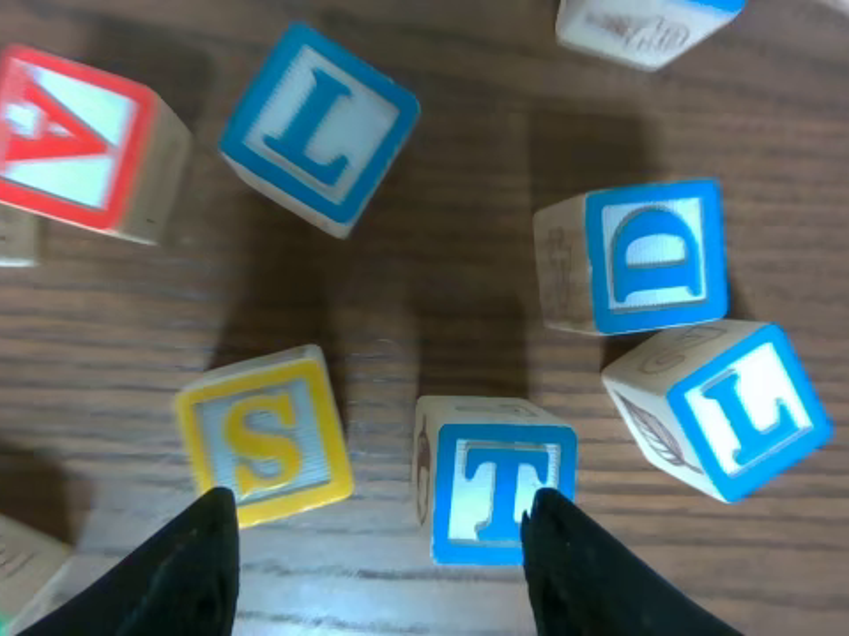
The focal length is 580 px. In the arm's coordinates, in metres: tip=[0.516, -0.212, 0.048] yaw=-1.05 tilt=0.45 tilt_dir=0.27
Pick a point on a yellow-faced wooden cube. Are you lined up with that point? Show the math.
Yellow-faced wooden cube: at (257, 408)
Going straight down, the gripper lands at: (358, 481)
Gap right in the image: about -0.021 m
Gap up in the image: about 0.016 m
Image right, in the arm's axes = (cos(yaw), sin(yaw)) = (cos(-1.05), sin(-1.05)) = (0.498, -0.867)
Image up, in the arm's axes = (-sin(yaw), cos(yaw)) = (0.867, 0.498)
Move = gap right * image right + gap up * image up = -0.021 * (0.498, -0.867) + 0.016 * (0.867, 0.498) = (0.003, 0.026) m
Target = tip + move = (0.516, -0.212) + (0.003, 0.026) = (0.519, -0.186) m
Distance to move = sqrt(0.003^2 + 0.026^2) = 0.026 m
Lined up (within 0.02 m)? 0.026 >= 0.02, so no
